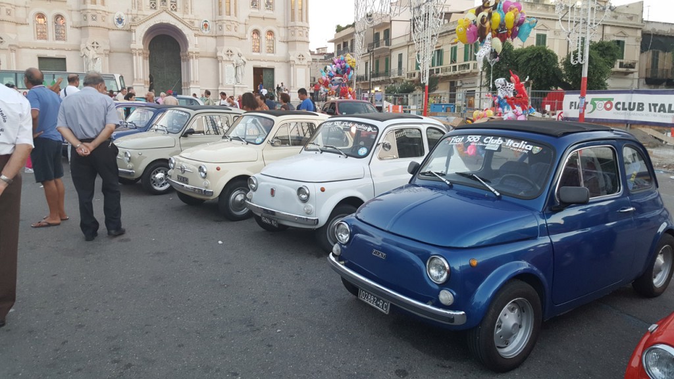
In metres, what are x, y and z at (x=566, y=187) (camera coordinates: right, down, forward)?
(1.69, -0.01, 3.66)

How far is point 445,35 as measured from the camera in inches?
1809

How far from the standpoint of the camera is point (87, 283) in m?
5.04

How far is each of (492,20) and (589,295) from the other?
1471 cm

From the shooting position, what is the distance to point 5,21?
32.8 metres

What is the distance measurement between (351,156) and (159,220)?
329 cm

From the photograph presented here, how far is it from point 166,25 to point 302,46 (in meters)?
10.9

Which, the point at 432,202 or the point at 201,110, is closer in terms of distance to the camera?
the point at 432,202

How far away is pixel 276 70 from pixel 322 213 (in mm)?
37710

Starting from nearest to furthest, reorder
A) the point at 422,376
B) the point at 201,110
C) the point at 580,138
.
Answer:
the point at 422,376 < the point at 580,138 < the point at 201,110

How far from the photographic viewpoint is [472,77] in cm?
4397

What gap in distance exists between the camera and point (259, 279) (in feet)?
17.0

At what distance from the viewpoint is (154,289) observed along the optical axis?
16.0 feet

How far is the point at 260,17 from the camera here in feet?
133

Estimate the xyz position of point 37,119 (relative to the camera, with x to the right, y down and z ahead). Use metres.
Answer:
(-4.11, -0.96, 6.80)

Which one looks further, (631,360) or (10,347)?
(10,347)

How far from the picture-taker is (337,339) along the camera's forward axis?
3.89 meters

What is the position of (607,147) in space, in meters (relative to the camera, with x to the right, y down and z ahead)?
(2.31, -0.36, 4.24)

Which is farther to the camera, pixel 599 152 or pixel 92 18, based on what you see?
pixel 92 18

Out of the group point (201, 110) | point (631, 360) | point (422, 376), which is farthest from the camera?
point (201, 110)

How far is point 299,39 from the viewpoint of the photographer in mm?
41531

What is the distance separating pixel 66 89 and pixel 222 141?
508cm

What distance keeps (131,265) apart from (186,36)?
3537cm
